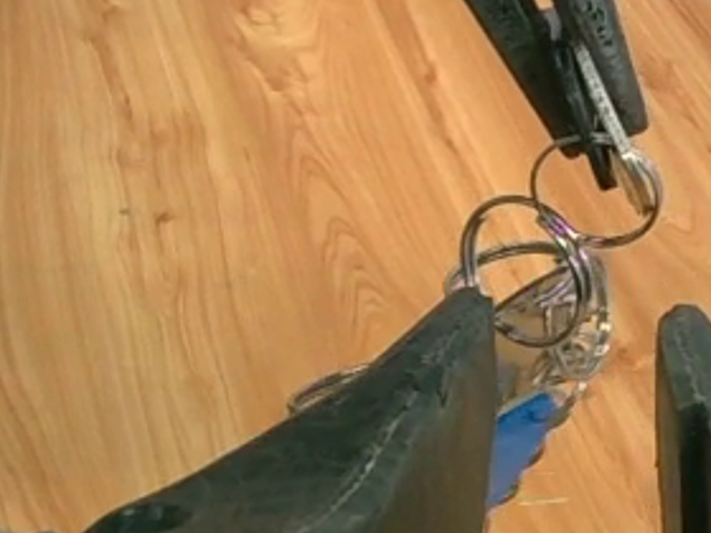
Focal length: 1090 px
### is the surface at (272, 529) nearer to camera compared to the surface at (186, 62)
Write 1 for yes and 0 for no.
1

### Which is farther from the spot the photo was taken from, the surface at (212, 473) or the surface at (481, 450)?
The surface at (481, 450).

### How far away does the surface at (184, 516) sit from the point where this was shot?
81 millimeters.

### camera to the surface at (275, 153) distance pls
562 millimeters.

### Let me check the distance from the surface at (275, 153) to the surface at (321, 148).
25 millimeters.

